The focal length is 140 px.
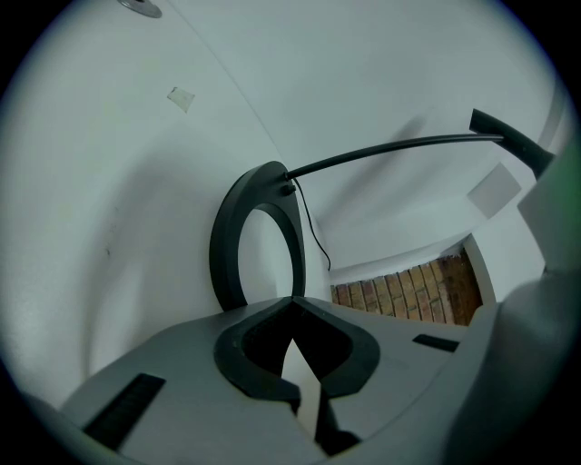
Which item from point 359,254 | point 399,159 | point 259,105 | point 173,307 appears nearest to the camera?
point 173,307

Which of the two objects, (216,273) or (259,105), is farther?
(259,105)

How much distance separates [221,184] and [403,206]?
0.518 m

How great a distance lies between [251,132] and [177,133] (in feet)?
0.383

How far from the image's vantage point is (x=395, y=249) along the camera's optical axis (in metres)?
0.375

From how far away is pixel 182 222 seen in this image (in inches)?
2.38

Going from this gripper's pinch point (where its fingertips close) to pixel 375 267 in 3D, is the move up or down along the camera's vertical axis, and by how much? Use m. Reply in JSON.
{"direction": "down", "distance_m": 0.081}

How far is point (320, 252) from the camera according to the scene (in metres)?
0.384

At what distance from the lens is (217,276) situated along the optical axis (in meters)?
0.070

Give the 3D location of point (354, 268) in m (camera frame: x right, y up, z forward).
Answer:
(0.230, -0.128, 0.438)

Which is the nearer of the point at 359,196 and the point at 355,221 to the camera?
the point at 359,196

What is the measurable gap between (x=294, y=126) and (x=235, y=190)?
0.191 m

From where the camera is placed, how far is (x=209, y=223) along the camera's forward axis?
0.077 metres

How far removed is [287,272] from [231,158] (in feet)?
0.429

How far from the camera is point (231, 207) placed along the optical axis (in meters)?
0.081

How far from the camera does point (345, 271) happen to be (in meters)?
0.455

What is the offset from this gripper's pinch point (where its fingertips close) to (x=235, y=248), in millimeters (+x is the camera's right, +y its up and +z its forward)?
(-43, 42, -21)

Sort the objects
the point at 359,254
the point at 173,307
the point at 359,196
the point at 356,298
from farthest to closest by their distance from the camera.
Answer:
the point at 356,298 > the point at 359,254 > the point at 359,196 > the point at 173,307

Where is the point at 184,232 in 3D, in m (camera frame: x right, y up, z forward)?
(-0.053, 0.000, 0.061)

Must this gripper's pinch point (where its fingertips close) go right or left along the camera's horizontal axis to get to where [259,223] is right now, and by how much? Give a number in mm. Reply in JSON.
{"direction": "left", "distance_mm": 35}

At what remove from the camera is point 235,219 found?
0.081 metres

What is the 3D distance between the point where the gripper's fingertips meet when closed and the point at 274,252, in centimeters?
4.8

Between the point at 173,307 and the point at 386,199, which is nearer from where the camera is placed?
the point at 173,307

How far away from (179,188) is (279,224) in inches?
4.28

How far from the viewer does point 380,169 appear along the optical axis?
268 mm

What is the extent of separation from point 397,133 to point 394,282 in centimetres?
54.3

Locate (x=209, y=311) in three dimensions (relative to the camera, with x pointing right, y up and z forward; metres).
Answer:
(-0.044, -0.045, 0.063)
